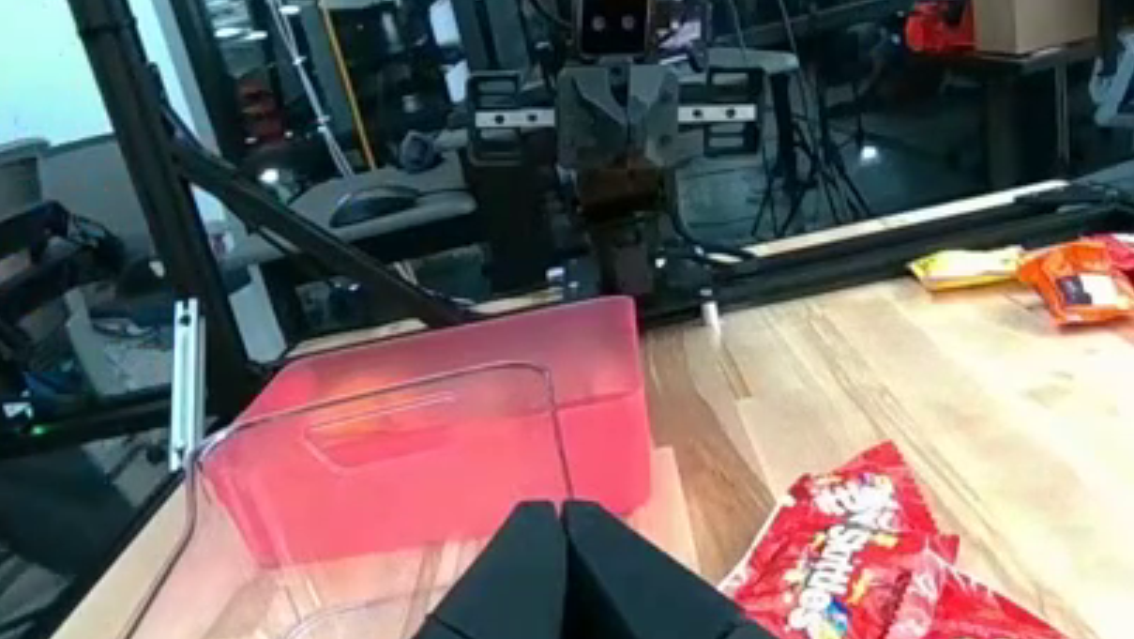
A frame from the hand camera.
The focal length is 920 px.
If the orange packet @ (1073, 274) were nudged toward the picture's centre line, which way would it travel, right or left? Answer: Left.
Someone sees this photo directly on a screen. Which half, left or right, should they look at to find the orange packet @ (1073, 274)? Answer: Right.
